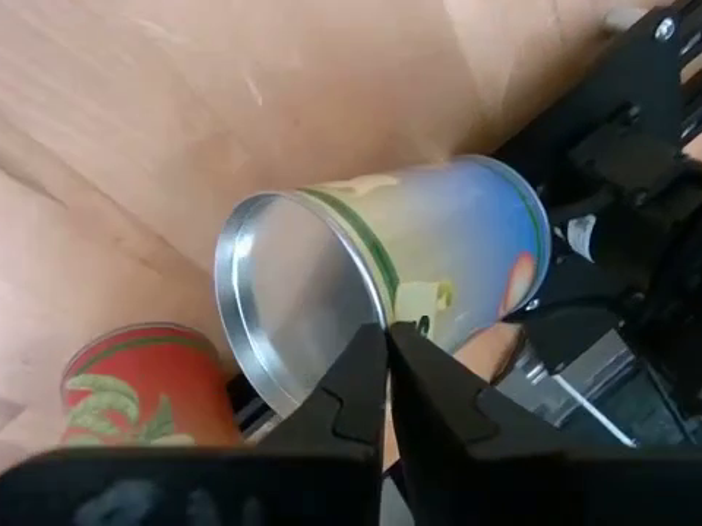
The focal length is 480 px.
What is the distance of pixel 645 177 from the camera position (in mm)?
173

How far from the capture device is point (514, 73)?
21.2 centimetres

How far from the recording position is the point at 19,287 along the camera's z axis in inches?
6.55

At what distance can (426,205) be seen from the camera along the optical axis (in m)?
0.13

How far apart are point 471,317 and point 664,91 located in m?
0.17

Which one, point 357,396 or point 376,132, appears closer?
point 357,396

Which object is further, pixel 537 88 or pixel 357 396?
pixel 537 88

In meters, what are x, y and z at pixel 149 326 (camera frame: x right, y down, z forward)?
(-0.086, 0.027, 0.199)

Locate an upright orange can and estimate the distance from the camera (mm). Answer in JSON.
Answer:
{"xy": [138, 386], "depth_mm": 173}

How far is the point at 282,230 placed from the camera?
13.1 cm

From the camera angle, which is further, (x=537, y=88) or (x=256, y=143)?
(x=537, y=88)

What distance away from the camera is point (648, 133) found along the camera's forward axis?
0.570 ft

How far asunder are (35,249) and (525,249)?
0.17 meters

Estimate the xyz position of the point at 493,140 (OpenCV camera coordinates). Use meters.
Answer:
(0.069, -0.060, 0.228)

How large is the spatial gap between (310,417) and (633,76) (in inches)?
8.80

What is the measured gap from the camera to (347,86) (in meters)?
0.18

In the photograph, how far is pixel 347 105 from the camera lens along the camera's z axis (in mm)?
184
